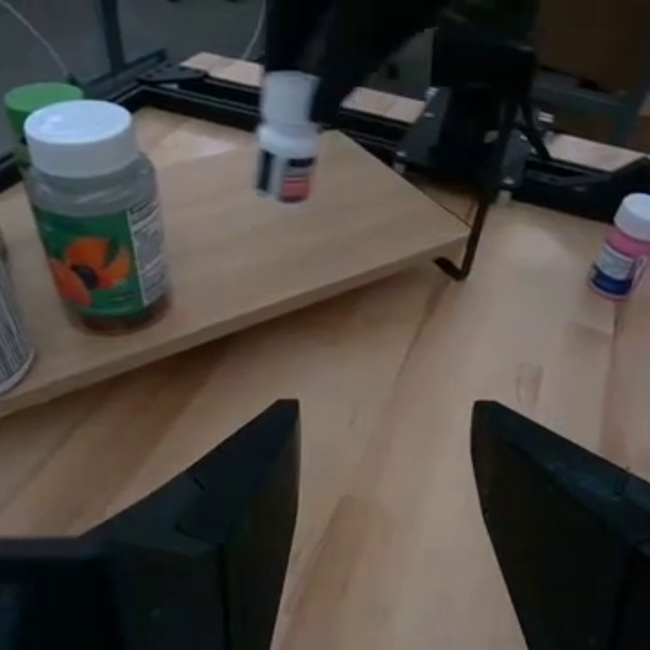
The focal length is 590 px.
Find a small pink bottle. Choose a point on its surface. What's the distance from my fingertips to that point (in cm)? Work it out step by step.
Where the fingertips would meet: at (395, 432), depth ≈ 11.0 cm
Small pink bottle: at (645, 217), depth ≈ 42.9 cm
Forward = object depth - fingertip depth = 42.9 - 11.0 = 31.9 cm
Right of the fingertips ≈ 21.4 cm
Down from the fingertips ≈ -10.2 cm
Distance = √(forward² + right² + down²) = √(31.9² + 21.4² + (-10.2)²) = 39.7 cm
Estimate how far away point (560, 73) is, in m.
2.119
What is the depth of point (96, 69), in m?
2.550
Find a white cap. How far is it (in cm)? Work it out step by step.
Position in the image: (78, 132)
Opposite edges: (30, 149), (132, 128)
Span in the image = √((132 - 30)² + (149 - 128)²) = 104 px
Actual span ≈ 4.7 cm
Depth = focal length × actual span / span in the image = 590 × 4.7 / 104 = 26.7 cm
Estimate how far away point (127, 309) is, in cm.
32.4
